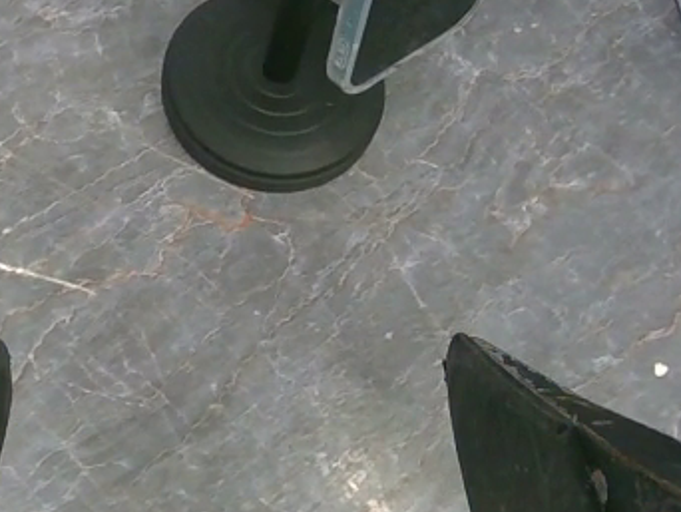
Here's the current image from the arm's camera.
### How far is the spot at [58, 68] away from the spot at [668, 182]? Give it in cm. Roughly is fine.
32 cm

### Camera-to-spot at [610, 301] range? Give it in cm. Roughly is fine.
41 cm

### camera to the spot at [668, 182] distance pls
Give it in cm. Roughly is fine.
44 cm

### What's the spatial distance between the spot at [78, 22] and the spot at [297, 493]? Give it in cm. Roughly is fine.
25 cm

### From where this photo was taken, how far away is the spot at [78, 22]? Give it in cm. Roughly is fine.
38 cm

### In this picture, how far from the camera is the spot at [188, 104]? Give it in cm. Roughly is fine.
37 cm

### Can you tell how far the spot at [54, 327] is from the camera? Give it in cm. Roughly is fine.
34 cm

### How much distance separates the camera from the spot at [58, 68]? Give it in cm. Roughly is fine.
37 cm

